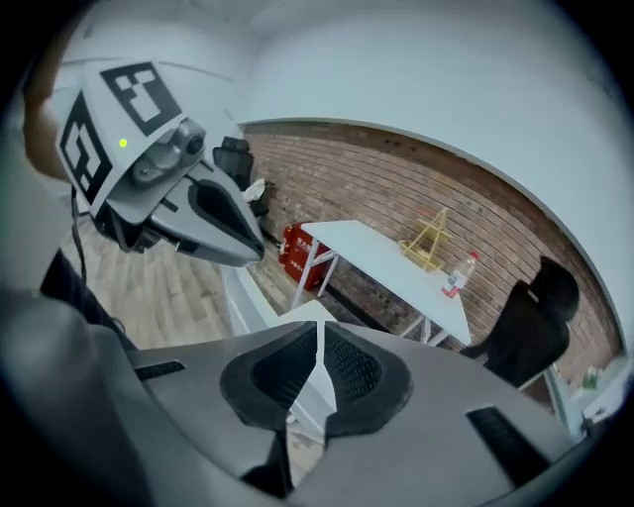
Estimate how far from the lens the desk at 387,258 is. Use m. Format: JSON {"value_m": 0.653}
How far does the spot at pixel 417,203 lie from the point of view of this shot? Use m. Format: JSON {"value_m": 0.828}
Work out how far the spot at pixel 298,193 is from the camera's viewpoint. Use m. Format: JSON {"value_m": 1.424}
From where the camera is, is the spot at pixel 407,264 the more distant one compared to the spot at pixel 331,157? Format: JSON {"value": false}
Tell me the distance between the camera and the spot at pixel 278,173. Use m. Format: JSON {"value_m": 1.548}
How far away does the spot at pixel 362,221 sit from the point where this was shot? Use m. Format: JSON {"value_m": 1.091}
